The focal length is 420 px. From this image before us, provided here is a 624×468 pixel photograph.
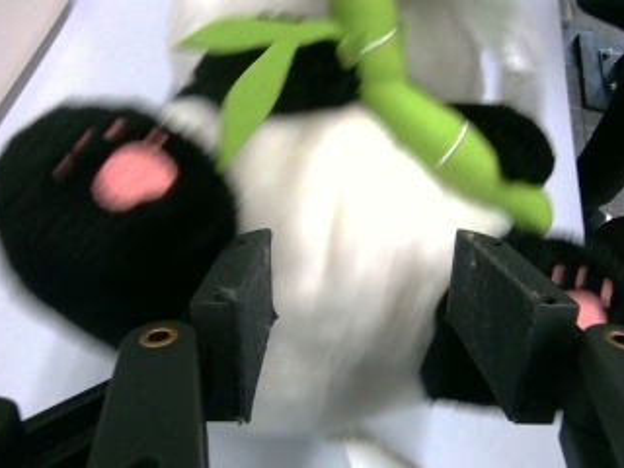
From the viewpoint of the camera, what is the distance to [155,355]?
62mm

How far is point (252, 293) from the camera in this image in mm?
79

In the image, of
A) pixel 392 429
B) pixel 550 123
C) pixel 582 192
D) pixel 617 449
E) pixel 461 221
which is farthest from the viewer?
pixel 582 192

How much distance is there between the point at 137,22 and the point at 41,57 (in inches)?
2.35

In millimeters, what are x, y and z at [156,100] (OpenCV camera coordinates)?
(-90, -78, 249)

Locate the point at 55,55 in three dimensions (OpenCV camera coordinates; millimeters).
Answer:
(-152, -106, 255)

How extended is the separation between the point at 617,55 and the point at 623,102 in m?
1.143

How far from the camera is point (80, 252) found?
89 millimetres

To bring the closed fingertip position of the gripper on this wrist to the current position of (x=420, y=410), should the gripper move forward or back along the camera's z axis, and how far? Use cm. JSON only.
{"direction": "forward", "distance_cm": 8.0}

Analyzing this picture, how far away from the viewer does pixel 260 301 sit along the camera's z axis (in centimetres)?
8.6

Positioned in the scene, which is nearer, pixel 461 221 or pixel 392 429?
pixel 461 221

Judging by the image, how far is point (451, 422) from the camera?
0.630 ft

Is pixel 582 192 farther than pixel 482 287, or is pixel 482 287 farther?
pixel 582 192

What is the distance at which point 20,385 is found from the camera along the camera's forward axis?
0.185 m

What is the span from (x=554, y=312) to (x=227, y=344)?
0.053 metres

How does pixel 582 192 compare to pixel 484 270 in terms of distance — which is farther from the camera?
pixel 582 192

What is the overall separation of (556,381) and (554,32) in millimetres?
316

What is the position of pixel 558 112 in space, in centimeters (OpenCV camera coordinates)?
(16.1, -8.0, 26.9)

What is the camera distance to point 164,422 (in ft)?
0.163

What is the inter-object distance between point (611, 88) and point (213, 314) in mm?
1474

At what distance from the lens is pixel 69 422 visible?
0.202ft

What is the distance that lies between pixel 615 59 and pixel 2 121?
1.521m

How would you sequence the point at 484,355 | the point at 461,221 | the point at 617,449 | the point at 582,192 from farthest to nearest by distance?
1. the point at 582,192
2. the point at 461,221
3. the point at 484,355
4. the point at 617,449

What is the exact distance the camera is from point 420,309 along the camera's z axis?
0.386 ft

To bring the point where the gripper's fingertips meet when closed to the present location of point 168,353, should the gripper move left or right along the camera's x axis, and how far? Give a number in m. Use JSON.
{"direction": "left", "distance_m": 0.034}

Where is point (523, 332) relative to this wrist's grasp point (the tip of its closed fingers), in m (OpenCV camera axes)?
(0.022, 0.009, -0.044)

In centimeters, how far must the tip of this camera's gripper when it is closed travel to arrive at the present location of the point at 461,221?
3.7
